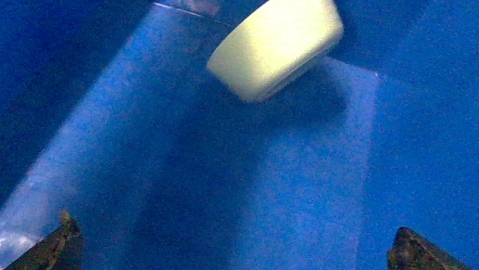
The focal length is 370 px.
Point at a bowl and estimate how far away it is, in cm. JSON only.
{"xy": [278, 37], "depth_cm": 27.4}
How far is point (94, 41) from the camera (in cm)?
36.4
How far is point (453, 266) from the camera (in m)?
0.082
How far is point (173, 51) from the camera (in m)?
0.364
